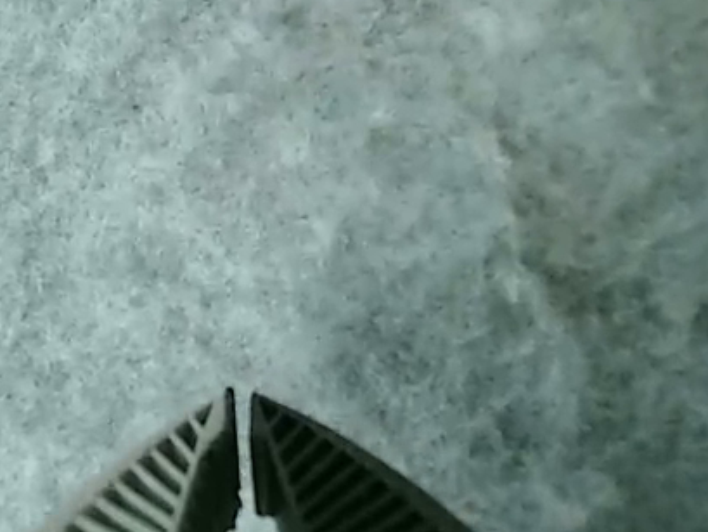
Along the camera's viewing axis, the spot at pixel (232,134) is 16 centimetres out.
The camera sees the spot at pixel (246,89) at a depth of 16 centimetres.
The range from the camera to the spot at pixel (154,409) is 16 centimetres.
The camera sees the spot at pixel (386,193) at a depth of 15 centimetres.
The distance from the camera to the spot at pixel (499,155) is 14 centimetres.
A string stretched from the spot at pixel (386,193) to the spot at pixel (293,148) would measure 2 centimetres.
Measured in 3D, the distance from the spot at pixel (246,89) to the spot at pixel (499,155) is 5 centimetres.
